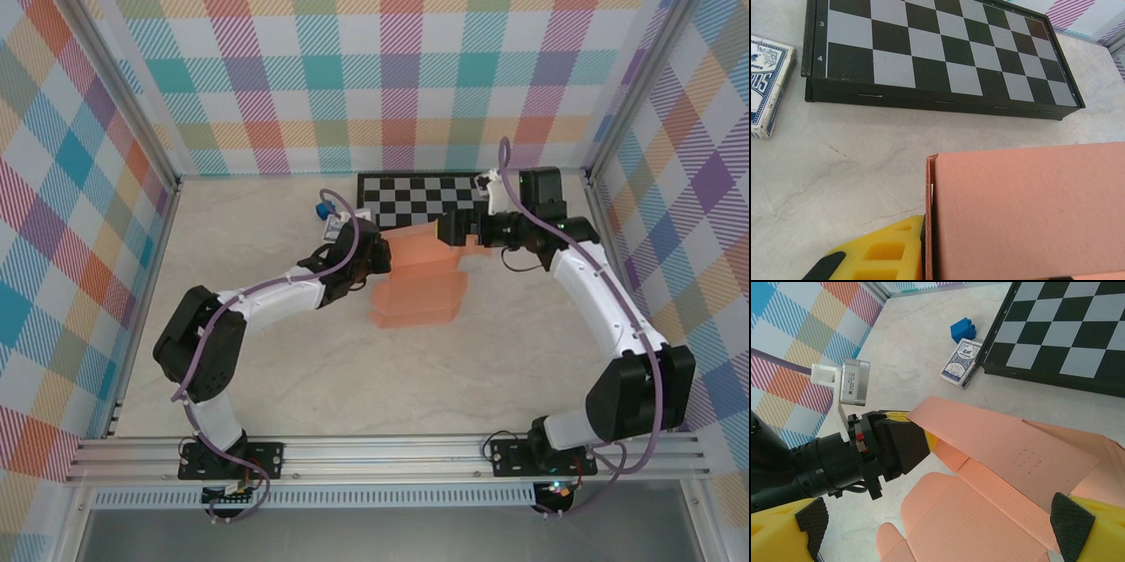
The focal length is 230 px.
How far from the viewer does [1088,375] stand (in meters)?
0.278

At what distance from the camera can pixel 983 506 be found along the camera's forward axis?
0.242m

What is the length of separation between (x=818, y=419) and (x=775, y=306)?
340mm

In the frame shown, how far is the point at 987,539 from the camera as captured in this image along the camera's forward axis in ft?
0.723

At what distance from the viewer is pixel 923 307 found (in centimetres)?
61.8

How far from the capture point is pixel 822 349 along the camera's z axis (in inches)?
28.34

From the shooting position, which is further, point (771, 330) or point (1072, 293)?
point (771, 330)

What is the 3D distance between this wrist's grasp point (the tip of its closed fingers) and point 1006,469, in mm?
52

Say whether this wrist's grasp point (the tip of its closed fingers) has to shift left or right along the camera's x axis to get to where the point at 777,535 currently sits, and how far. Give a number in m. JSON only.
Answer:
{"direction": "left", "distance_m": 0.047}

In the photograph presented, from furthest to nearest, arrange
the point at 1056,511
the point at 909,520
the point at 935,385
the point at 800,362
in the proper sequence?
the point at 800,362 > the point at 935,385 > the point at 909,520 > the point at 1056,511

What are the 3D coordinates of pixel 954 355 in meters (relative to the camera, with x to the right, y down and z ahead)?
(0.038, -0.133, 0.454)

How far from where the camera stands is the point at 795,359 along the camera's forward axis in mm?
675

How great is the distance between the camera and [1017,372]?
354 millimetres

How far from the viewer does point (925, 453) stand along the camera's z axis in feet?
0.809

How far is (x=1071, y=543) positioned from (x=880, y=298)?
0.886m

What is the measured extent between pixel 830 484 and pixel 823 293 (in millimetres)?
680

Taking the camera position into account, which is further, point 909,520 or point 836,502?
point 836,502

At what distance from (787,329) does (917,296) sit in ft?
1.249

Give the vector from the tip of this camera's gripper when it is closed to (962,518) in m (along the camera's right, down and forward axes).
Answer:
(0.029, 0.069, 0.157)

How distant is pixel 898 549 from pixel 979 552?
10.3 centimetres

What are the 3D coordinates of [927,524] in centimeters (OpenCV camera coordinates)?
(-1.0, 12.0, 27.0)

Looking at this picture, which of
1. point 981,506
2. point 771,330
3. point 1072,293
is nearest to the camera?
point 981,506

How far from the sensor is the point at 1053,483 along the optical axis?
110 millimetres

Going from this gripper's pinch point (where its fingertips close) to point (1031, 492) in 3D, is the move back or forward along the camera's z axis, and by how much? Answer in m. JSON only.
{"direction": "forward", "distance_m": 0.019}

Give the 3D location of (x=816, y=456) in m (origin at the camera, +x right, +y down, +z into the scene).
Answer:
(-0.112, 0.032, 0.216)

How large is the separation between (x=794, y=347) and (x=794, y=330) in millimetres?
45

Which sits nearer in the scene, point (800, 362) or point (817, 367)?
point (817, 367)
